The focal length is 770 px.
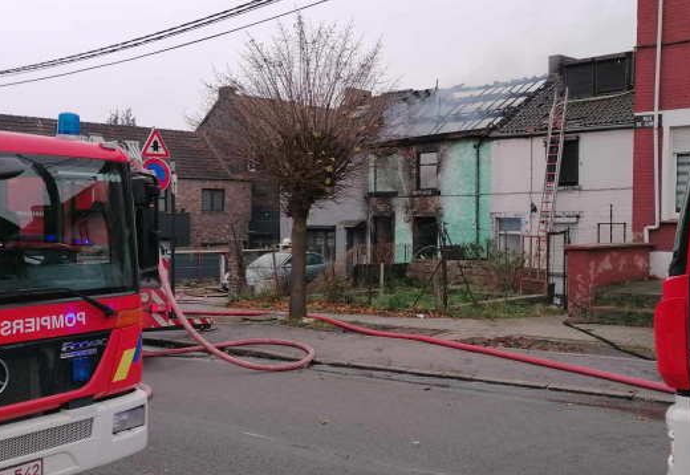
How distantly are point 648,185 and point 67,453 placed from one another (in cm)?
1264

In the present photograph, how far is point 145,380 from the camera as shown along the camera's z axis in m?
9.64

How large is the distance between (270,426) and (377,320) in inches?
274

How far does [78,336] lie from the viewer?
4.70 metres

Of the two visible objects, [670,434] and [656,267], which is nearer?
[670,434]

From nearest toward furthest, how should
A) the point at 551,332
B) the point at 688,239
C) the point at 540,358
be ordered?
the point at 688,239
the point at 540,358
the point at 551,332

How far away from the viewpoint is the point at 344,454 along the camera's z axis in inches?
247

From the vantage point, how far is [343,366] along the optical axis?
1033cm

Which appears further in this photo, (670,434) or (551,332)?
(551,332)

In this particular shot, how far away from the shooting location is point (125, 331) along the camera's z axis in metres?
5.00

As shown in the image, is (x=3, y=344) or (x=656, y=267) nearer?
(x=3, y=344)

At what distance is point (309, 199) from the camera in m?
14.3

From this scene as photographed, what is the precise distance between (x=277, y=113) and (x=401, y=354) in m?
5.14

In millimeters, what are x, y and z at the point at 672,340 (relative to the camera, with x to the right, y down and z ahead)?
(1761, 554, 4049)

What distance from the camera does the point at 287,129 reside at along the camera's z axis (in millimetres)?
13630

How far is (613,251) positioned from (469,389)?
20.5 ft

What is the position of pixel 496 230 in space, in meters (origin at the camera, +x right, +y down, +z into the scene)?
(5.12, -0.25, 25.69)

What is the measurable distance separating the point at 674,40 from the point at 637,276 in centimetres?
446

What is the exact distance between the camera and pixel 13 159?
462cm

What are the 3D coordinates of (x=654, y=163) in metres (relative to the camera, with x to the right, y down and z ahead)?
(5.90, -1.40, 14.35)

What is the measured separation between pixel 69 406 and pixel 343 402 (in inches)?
156

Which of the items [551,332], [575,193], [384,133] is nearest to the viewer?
[551,332]

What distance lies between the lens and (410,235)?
28.3 m
